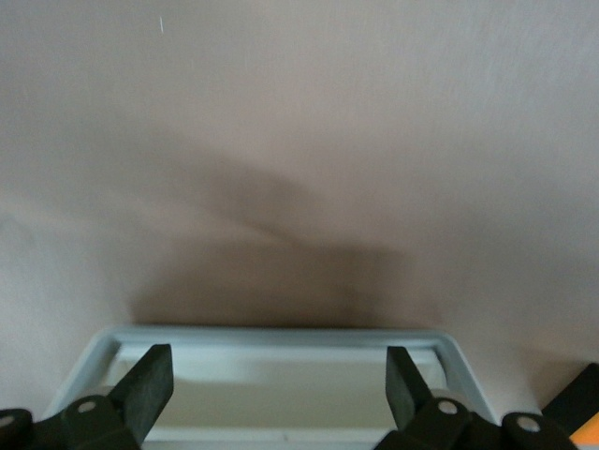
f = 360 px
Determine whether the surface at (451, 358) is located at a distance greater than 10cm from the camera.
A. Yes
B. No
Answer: A
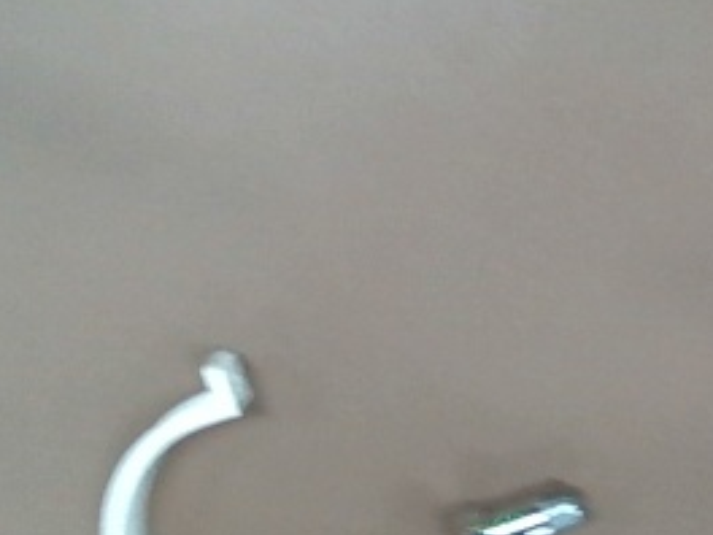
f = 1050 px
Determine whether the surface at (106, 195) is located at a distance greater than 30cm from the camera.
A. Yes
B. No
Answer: A
